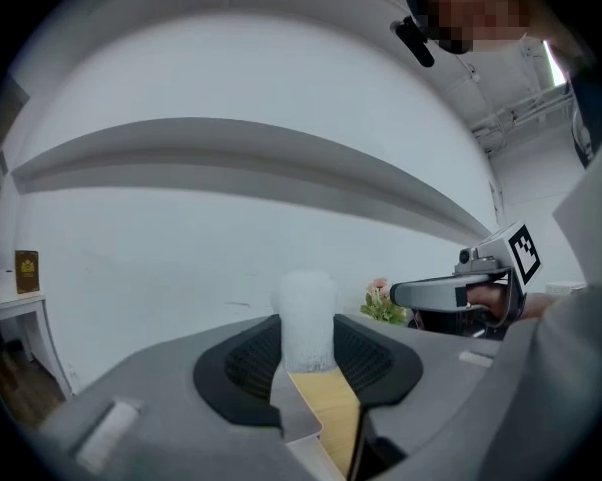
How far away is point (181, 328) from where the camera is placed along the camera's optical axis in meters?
0.417

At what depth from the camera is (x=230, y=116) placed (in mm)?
351

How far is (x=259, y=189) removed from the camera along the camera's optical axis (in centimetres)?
53.8

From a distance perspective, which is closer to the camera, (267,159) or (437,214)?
(267,159)

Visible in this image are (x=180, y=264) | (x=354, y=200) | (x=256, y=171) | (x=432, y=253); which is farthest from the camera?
(x=432, y=253)

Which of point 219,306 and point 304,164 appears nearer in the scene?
point 219,306

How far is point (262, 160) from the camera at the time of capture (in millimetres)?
550

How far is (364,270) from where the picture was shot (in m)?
0.624

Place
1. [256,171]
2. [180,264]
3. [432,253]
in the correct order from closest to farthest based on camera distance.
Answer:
[180,264] → [256,171] → [432,253]

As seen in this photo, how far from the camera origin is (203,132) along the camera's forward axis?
0.392 meters

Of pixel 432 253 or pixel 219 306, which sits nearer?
pixel 219 306

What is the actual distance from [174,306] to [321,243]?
0.596m

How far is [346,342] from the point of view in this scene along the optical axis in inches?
2.98

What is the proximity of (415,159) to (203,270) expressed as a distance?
100.1 centimetres

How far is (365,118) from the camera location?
1.624 feet

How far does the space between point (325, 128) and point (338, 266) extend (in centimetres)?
50.8

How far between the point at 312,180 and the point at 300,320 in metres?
0.591

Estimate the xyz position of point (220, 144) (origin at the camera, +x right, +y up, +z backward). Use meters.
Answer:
(-0.294, 0.348, -0.461)

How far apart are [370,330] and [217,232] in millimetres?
537

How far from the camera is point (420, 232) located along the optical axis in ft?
2.506

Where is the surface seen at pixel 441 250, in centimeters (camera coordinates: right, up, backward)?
(99.1, -6.7, -82.6)

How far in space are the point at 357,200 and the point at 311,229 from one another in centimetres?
26.9

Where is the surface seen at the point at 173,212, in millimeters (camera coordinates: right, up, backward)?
(-461, 102, -452)
